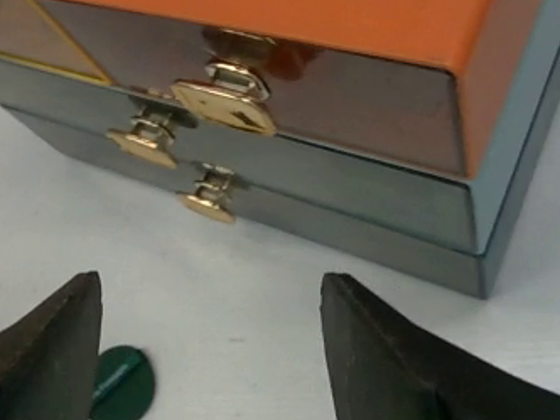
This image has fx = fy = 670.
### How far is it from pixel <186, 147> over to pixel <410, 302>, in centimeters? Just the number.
15.7

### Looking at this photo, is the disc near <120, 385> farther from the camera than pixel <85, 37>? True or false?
true

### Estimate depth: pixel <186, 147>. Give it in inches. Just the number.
13.4

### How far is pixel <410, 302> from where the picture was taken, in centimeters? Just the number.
39.0

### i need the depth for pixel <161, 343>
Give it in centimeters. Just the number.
42.4

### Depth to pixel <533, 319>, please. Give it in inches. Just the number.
14.5

